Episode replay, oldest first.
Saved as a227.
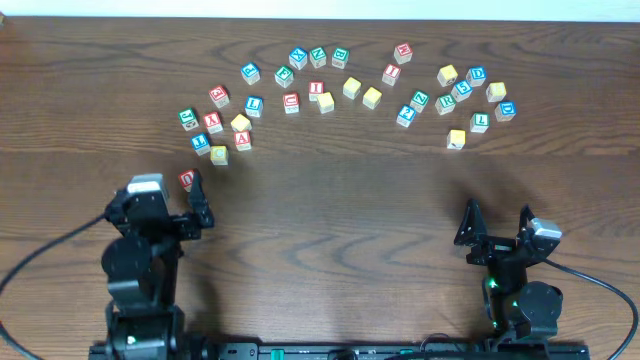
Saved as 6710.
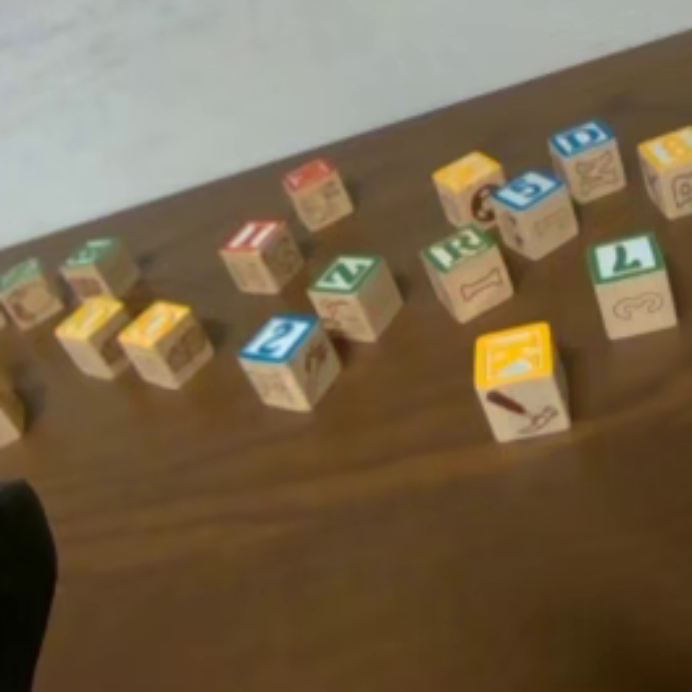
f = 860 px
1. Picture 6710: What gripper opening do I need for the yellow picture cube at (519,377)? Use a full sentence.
A gripper closing on the yellow picture cube at (519,377) needs an opening of about 3.3 cm.
